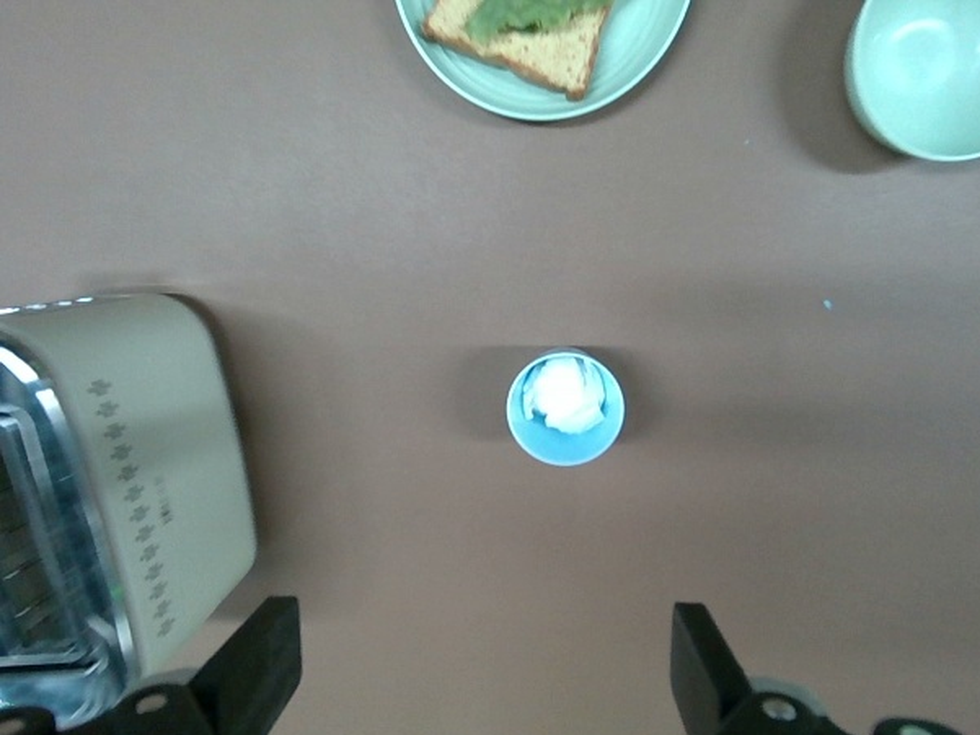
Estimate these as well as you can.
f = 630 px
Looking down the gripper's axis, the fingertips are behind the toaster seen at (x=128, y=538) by 20 cm.
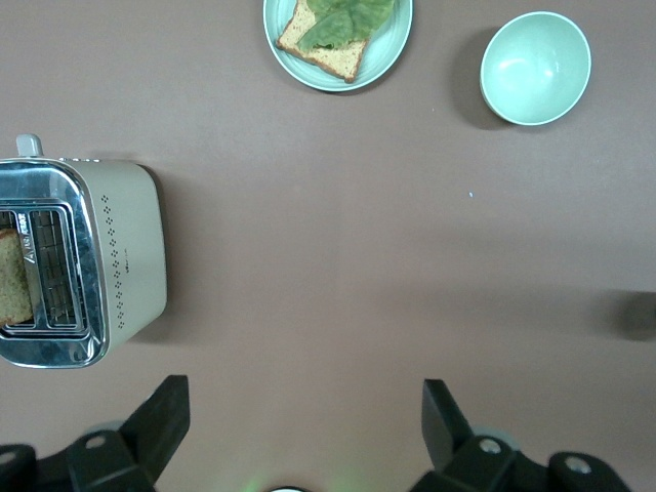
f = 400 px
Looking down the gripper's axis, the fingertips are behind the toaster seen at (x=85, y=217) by 28 cm.
